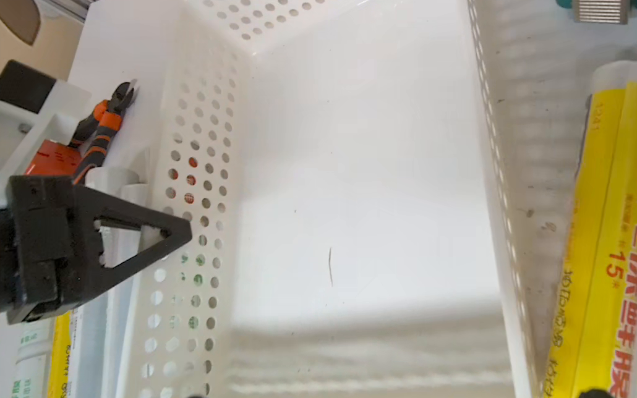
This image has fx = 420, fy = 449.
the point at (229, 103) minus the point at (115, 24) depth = -9.1 inches
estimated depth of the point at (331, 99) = 14.1 inches
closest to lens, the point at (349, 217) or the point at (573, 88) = The point at (573, 88)
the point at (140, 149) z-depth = 20.3 inches
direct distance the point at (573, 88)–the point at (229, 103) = 11.7 inches
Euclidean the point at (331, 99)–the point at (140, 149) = 10.5 inches
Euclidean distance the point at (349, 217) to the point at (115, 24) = 20.2 inches
